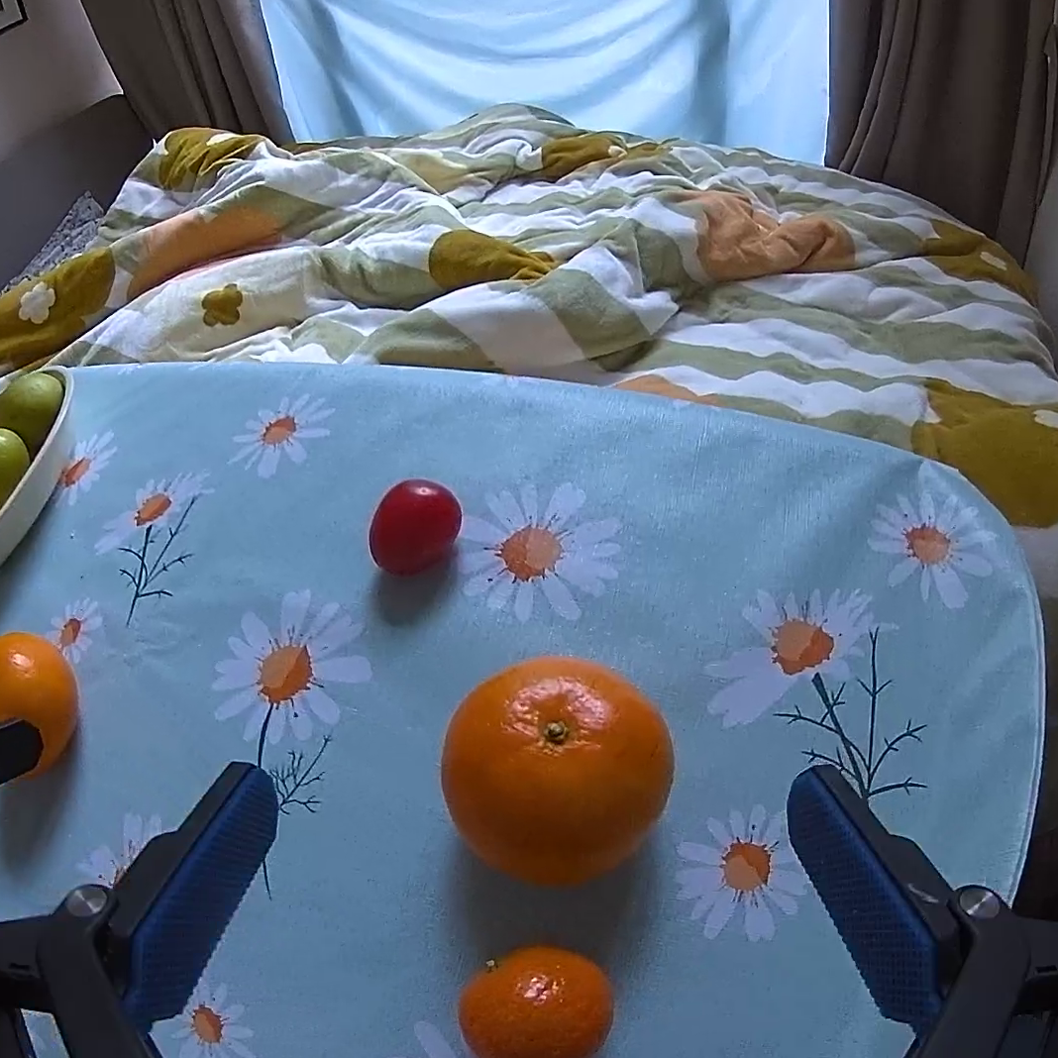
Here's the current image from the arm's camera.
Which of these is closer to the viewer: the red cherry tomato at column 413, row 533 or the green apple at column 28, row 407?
red cherry tomato
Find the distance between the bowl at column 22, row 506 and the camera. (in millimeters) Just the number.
242
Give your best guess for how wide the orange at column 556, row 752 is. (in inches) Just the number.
2.1
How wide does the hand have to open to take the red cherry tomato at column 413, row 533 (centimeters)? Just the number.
3.0
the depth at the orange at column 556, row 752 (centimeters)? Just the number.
13.2
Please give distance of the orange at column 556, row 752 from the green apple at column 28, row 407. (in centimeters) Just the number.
37.2
